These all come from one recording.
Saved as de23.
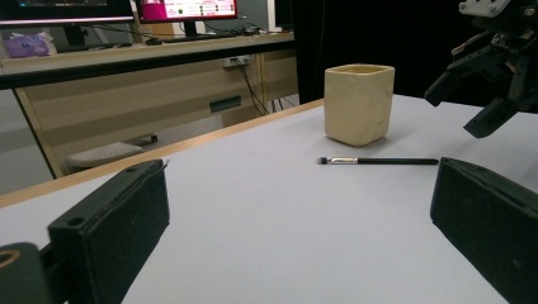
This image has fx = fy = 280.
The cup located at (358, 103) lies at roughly 38.2 centimetres from the camera.
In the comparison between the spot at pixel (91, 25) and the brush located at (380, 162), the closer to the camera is the brush located at (380, 162).
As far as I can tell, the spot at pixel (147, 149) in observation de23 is 206.9 centimetres from the camera.
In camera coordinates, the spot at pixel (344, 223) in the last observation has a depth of 26.2 centimetres.
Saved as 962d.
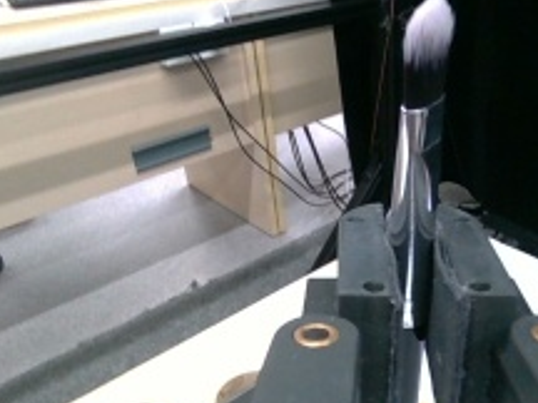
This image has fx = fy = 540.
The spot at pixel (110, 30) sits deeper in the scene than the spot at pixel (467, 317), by 110.8 centimetres.
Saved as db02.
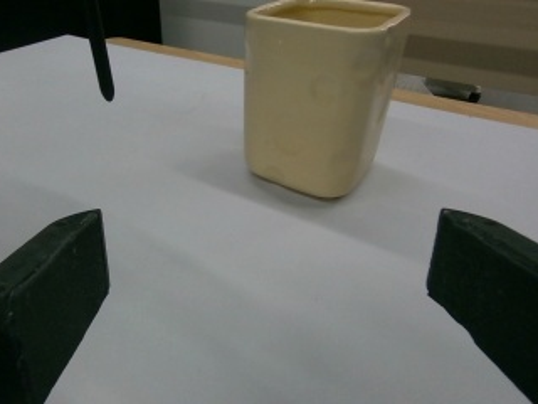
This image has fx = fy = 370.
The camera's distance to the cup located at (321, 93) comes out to 20.2 centimetres.
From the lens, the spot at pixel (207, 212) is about 23.6 centimetres away.
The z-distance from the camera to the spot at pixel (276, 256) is 20.8 centimetres.
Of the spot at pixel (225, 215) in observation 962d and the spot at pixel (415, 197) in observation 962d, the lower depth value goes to the spot at pixel (415, 197) in observation 962d.
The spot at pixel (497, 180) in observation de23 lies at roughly 7.2 centimetres from the camera.
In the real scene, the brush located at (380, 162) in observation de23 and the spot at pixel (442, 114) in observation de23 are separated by 25.6 centimetres, point to point.
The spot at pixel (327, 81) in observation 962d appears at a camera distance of 163.9 centimetres.
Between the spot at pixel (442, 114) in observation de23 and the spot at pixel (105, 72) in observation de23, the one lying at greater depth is the spot at pixel (105, 72) in observation de23.
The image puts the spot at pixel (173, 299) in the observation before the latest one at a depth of 153.2 centimetres.
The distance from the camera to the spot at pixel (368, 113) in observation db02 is 21.5 centimetres.
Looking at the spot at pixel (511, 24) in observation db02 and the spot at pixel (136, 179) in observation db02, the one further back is the spot at pixel (511, 24) in observation db02.
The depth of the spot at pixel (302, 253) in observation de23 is 23.1 centimetres.
